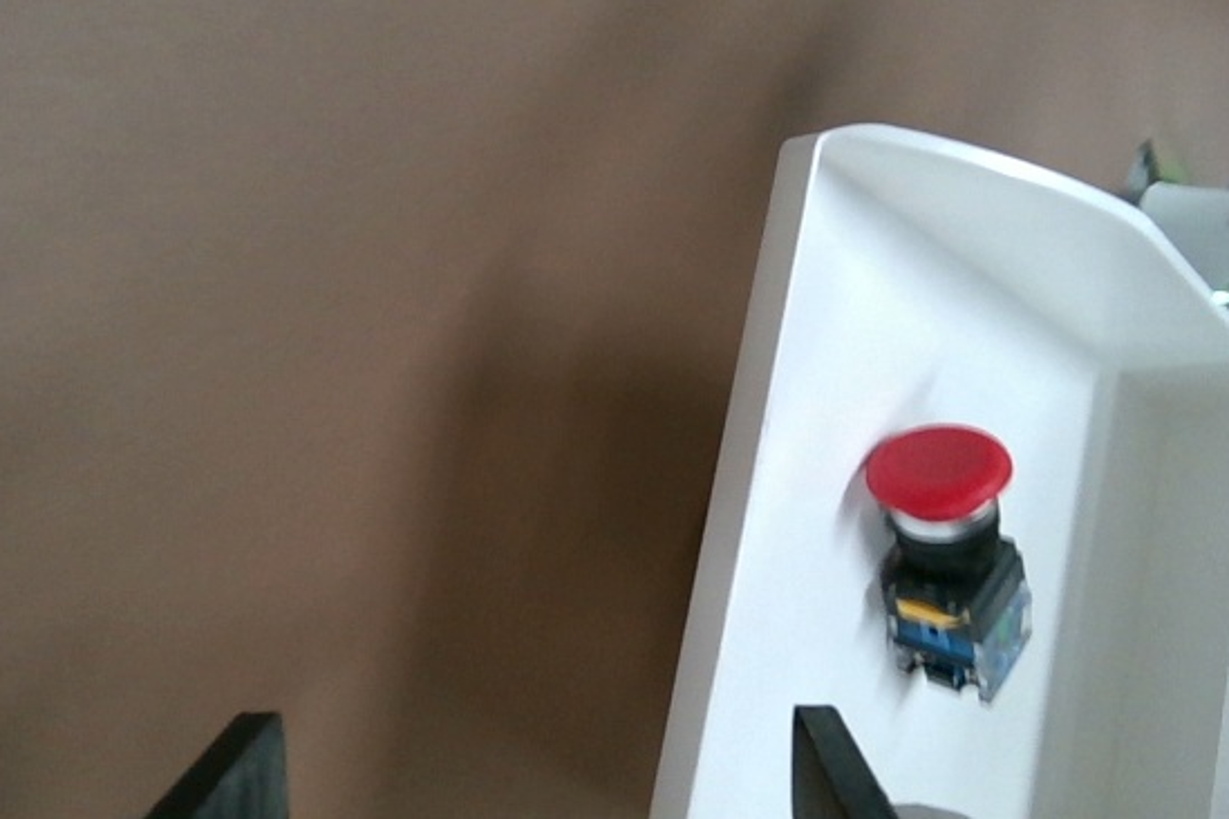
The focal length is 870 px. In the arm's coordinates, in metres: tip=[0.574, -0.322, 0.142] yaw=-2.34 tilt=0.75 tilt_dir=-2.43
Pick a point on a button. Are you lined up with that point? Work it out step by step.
Button: pixel (943, 549)
Where the gripper would land, going straight down: (238, 552)
Gap right in the picture: about 0.164 m
Gap up in the picture: about -0.004 m
Picture right, in the arm's axes = (cos(yaw), sin(yaw)) = (cos(-2.34), sin(-2.34)) = (-0.696, -0.718)
Picture up, in the arm's axes = (-sin(yaw), cos(yaw)) = (0.718, -0.696)
Move = gap right * picture right + gap up * picture up = 0.164 * (-0.696, -0.718) + (-0.004) * (0.718, -0.696) = (-0.117, -0.115) m
Goal = tip + move = (0.574, -0.322) + (-0.117, -0.115) = (0.457, -0.437) m
Length of the move = sqrt((-0.117)^2 + (-0.115)^2) = 0.164 m
Lined up (within 0.02 m)? 0.164 >= 0.02, so no
